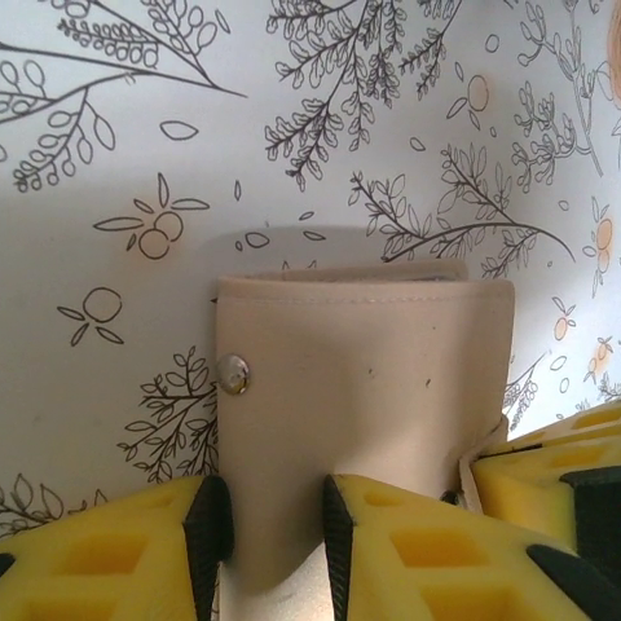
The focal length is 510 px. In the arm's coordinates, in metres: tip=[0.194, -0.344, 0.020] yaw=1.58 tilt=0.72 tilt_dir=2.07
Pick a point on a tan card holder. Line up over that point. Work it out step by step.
Tan card holder: at (359, 377)
Spot straight below the gripper: (269, 495)
Error right in the picture ~ 0.013 m
Error up in the picture ~ 0.023 m
Picture right, in the arm's axes = (cos(yaw), sin(yaw)) = (cos(1.58), sin(1.58)) = (-0.009, 1.000)
Picture up, in the arm's axes = (-sin(yaw), cos(yaw)) = (-1.000, -0.009)
Move = error right * picture right + error up * picture up = 0.013 * (-0.009, 1.000) + 0.023 * (-1.000, -0.009) = (-0.023, 0.013) m
Goal = tip + move = (0.194, -0.344) + (-0.023, 0.013) = (0.171, -0.331) m
Length of the move = sqrt((-0.023)**2 + 0.013**2) = 0.026 m
Lined up to begin with (within 0.02 m)? 0.026 >= 0.02, so no
